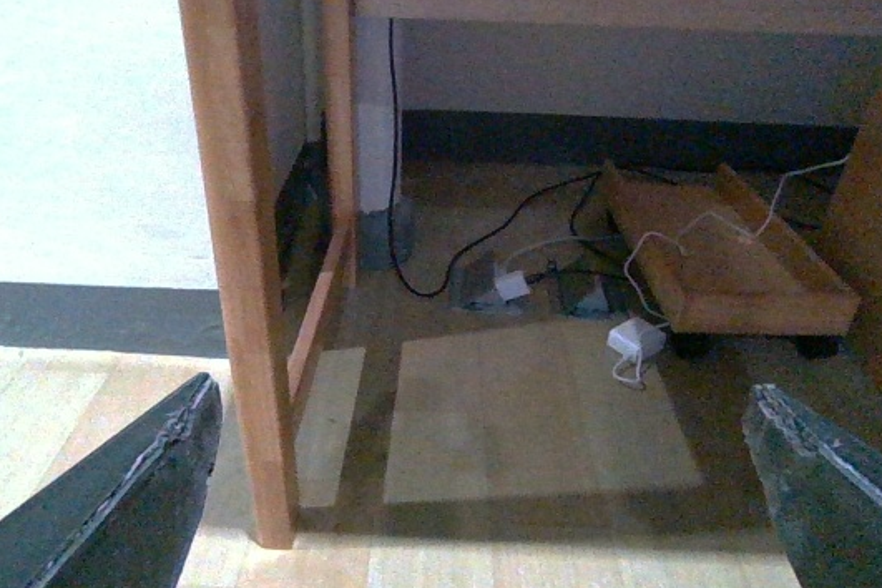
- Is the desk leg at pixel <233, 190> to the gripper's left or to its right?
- Left.
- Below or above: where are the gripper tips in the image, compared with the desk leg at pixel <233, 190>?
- The gripper tips appear below the desk leg at pixel <233, 190> in the image.
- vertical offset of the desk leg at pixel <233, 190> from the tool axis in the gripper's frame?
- It's 10.8 cm down.
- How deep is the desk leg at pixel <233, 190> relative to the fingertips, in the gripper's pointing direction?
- 33.0 cm ahead.
